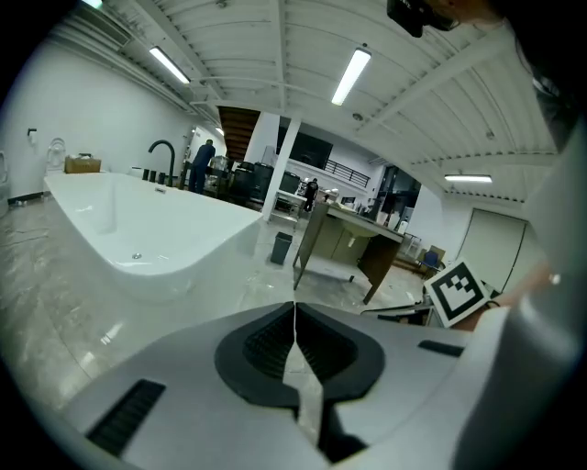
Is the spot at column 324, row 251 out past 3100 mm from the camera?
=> no
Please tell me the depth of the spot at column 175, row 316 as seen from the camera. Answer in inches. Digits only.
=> 6.7
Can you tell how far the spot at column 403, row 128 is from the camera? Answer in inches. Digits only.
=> 79.9
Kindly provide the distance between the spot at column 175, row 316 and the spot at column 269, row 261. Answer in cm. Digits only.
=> 135.7
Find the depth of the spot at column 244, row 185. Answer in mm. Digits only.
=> 3079
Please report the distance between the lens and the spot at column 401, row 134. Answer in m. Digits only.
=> 2.229
